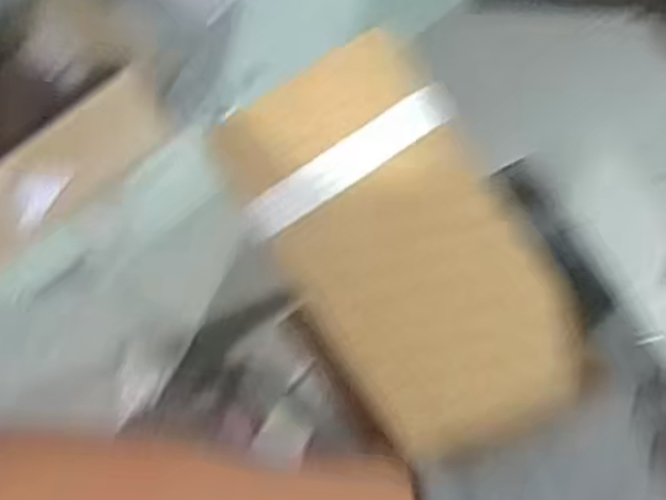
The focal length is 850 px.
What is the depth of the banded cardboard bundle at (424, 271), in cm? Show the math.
Opposite edges: (292, 78), (522, 430)
Physical size ≈ 20.7 cm
Apparent size = √((522 - 292)² + (430 - 78)²) = 420 px
Distance = focal length · physical size / apparent size = 850 · 20.7 / 420 = 41.9 cm
